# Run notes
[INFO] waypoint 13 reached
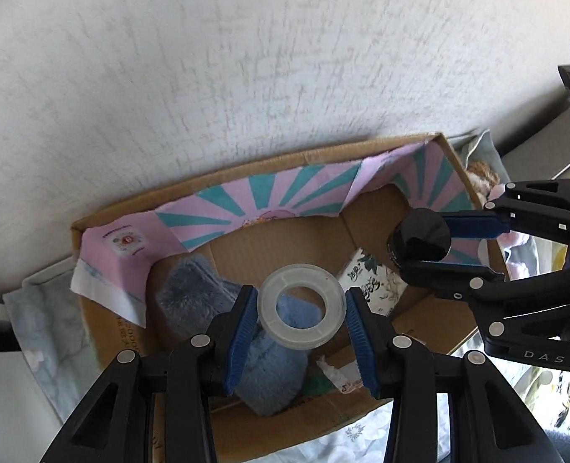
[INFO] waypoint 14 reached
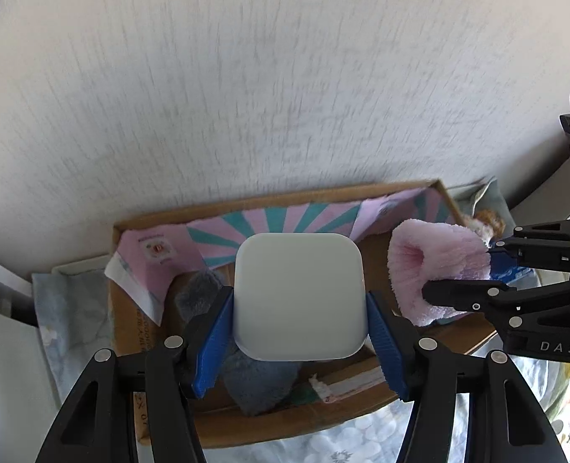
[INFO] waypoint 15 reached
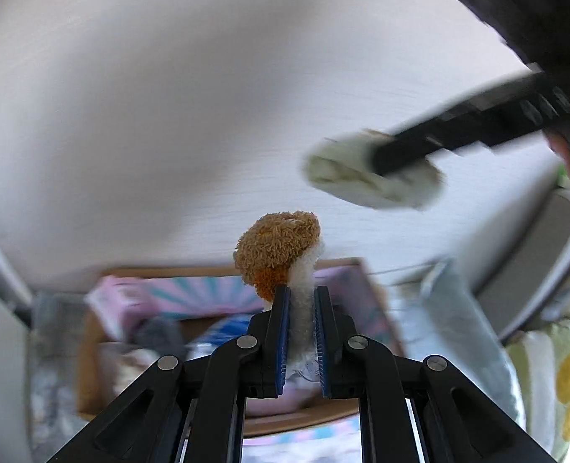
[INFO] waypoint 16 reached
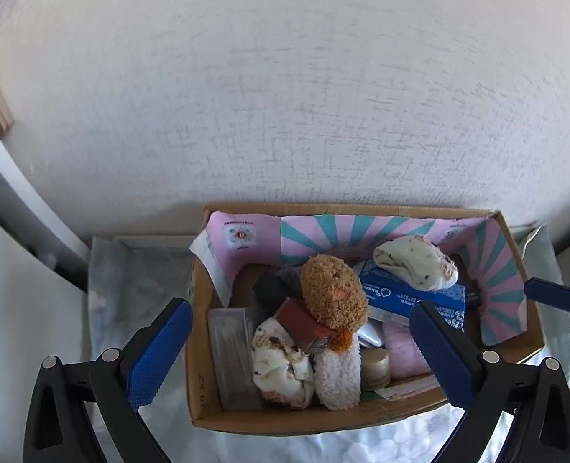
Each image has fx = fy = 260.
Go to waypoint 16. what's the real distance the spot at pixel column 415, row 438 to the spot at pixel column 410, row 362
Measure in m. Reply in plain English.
0.124 m or so.
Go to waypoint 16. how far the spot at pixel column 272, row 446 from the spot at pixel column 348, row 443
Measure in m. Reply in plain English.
Just about 0.094 m.
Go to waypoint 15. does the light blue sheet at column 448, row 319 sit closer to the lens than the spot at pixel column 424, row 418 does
no
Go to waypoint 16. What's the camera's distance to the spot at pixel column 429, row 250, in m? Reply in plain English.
Depth: 0.265 m.
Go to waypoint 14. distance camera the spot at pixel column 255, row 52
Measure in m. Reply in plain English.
The depth is 0.127 m.
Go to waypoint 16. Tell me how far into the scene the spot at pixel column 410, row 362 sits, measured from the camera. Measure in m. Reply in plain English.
It's about 0.243 m away.
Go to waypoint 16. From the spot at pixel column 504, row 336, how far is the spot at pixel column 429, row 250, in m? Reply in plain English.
Estimated: 0.191 m.
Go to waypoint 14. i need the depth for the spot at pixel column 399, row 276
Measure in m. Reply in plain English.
I'd estimate 0.203 m.
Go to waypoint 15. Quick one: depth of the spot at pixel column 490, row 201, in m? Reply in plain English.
Approximately 0.338 m.
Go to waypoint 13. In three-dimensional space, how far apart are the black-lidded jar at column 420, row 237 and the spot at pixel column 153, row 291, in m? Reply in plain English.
~0.224 m
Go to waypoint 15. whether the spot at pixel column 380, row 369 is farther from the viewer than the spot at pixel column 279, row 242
no
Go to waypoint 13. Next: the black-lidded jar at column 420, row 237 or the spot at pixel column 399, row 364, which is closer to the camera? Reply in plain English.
The closer one is the spot at pixel column 399, row 364.
